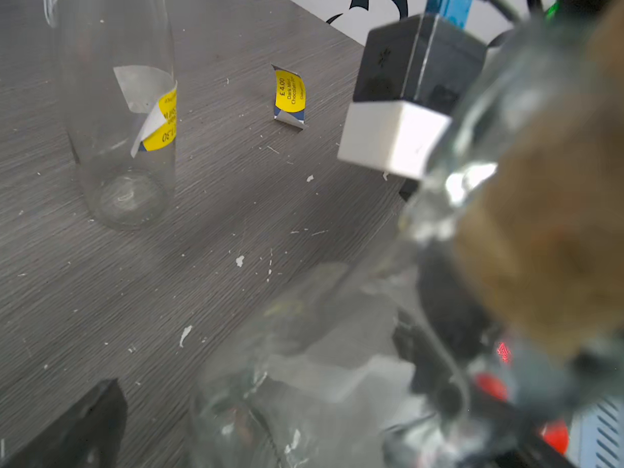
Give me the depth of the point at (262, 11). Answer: Its depth is about 62.2 centimetres.
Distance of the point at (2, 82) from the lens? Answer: It's roughly 33.0 centimetres from the lens.
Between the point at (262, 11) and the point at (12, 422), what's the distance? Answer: I'd say 66.7 centimetres.
